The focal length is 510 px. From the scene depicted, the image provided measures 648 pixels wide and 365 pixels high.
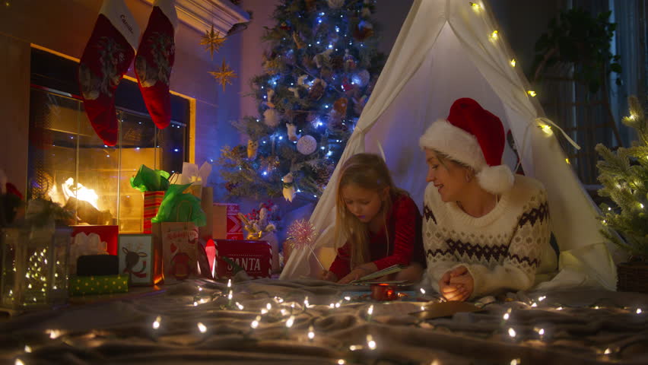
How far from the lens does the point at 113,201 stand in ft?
10.3

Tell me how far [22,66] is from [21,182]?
58 cm

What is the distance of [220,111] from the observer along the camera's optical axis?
4.52 m

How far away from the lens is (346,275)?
2357 mm

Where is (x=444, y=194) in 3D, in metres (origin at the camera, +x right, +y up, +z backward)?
(0.47, -0.05, -2.01)

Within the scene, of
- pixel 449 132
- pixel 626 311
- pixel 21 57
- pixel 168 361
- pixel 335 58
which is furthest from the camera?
pixel 335 58

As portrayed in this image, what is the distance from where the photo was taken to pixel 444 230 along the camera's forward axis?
2.10 meters

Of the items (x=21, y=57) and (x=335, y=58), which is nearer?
(x=21, y=57)

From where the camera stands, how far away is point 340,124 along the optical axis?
3441mm

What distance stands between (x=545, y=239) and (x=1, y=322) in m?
1.84

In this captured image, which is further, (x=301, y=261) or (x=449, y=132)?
(x=301, y=261)

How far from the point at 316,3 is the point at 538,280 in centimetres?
238

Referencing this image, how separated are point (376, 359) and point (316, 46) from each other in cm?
275

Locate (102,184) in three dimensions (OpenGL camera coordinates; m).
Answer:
(-1.32, -0.01, -3.04)

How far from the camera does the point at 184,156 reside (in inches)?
154

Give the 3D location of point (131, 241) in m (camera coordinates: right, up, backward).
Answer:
(-0.88, -0.27, -2.33)

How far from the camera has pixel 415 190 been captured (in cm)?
291

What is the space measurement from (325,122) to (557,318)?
2332mm

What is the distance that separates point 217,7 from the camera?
4051mm

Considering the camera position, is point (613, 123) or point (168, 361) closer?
point (168, 361)

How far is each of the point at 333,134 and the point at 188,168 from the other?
107 centimetres

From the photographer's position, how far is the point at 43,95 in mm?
2691

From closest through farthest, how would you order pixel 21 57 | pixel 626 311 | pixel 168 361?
pixel 168 361 → pixel 626 311 → pixel 21 57
